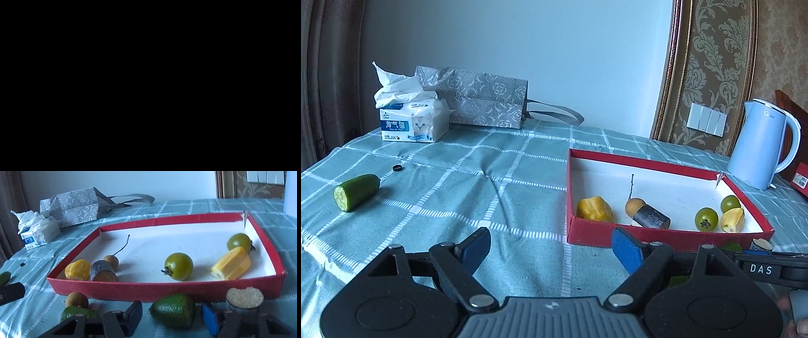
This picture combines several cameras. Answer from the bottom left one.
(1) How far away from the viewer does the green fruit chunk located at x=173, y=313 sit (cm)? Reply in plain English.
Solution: In camera coordinates, the green fruit chunk located at x=173, y=313 has a depth of 14.3 centimeters.
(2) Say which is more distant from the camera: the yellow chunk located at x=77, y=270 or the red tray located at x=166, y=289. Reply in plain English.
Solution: Between the red tray located at x=166, y=289 and the yellow chunk located at x=77, y=270, the one that lies farther from the camera is the yellow chunk.
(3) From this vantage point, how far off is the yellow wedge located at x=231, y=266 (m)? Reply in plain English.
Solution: In camera coordinates, the yellow wedge located at x=231, y=266 has a depth of 0.191 meters.
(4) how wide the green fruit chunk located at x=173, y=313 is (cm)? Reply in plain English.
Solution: Edge to edge, the green fruit chunk located at x=173, y=313 spans 4.3 centimeters.
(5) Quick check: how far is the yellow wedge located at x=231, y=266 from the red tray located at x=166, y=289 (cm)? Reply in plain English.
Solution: The distance of the yellow wedge located at x=231, y=266 from the red tray located at x=166, y=289 is about 8.3 centimeters.
